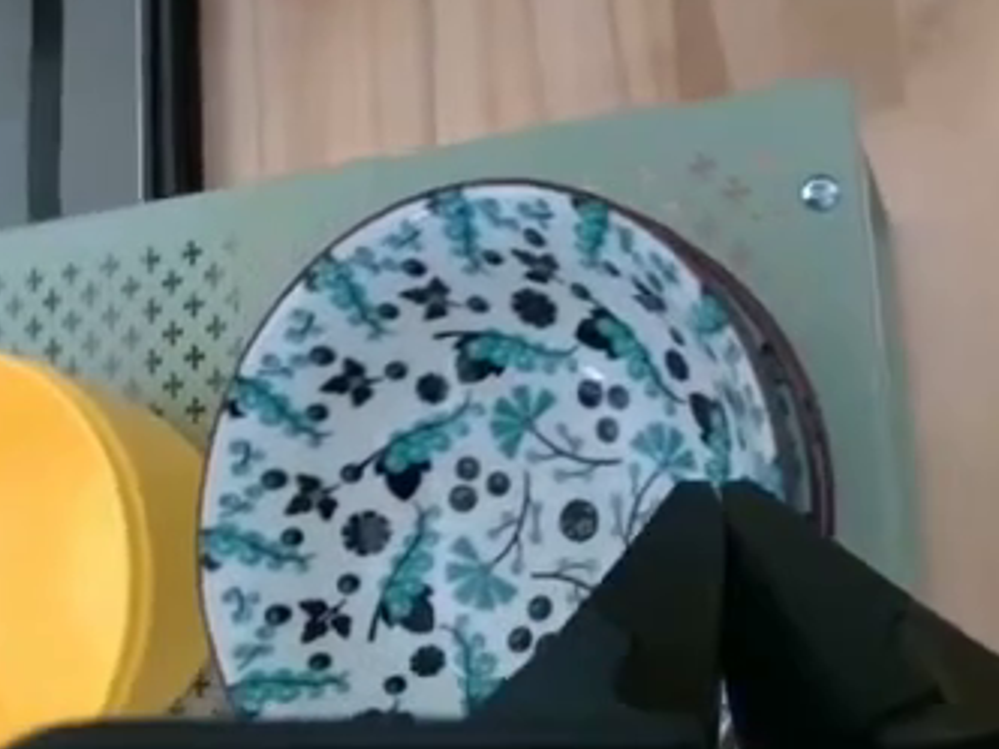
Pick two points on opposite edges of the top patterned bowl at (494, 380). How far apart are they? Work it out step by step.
Real size ~ 11.0 cm
Edges: (205, 606), (702, 279)
Size in pixels = sqrt((702 - 205)**2 + (606 - 279)**2) = 595 px
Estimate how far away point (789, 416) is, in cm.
16.8
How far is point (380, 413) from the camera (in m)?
0.209
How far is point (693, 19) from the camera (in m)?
0.416
